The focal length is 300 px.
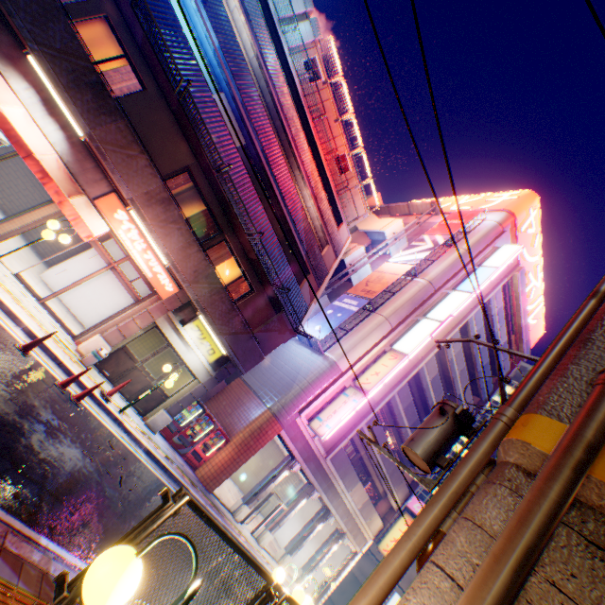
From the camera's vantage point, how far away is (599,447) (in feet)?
7.09

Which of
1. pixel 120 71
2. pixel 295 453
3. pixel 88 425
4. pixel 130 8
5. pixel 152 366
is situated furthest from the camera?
pixel 295 453

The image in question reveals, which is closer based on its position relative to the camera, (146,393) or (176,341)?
(146,393)

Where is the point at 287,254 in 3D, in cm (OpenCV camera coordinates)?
(-81, -265, 1681)

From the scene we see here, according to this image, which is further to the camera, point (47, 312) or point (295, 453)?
point (295, 453)

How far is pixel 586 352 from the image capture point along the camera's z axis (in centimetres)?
298

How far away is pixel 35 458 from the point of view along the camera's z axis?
5605 millimetres

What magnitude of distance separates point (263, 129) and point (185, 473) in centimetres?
1583

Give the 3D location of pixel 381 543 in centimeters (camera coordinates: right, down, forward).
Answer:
(576, 1755, 2206)

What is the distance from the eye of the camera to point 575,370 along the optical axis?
2.87m

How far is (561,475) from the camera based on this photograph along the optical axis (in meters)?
2.04

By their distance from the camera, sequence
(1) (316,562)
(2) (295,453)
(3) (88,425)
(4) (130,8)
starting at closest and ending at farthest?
(3) (88,425) < (4) (130,8) < (2) (295,453) < (1) (316,562)

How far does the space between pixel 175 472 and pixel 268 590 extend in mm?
9581

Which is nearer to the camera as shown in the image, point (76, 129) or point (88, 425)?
point (88, 425)

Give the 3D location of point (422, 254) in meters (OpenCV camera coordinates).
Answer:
(8.75, -3.49, 22.12)

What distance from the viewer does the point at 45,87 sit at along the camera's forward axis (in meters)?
9.05

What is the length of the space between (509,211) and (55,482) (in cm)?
3063

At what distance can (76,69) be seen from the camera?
8531mm

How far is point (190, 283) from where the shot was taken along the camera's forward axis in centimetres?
1132

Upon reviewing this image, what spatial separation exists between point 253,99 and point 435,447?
15328 mm

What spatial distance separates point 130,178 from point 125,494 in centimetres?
916

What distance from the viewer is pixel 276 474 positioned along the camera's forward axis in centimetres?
1686

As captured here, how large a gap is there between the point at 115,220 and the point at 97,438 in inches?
276
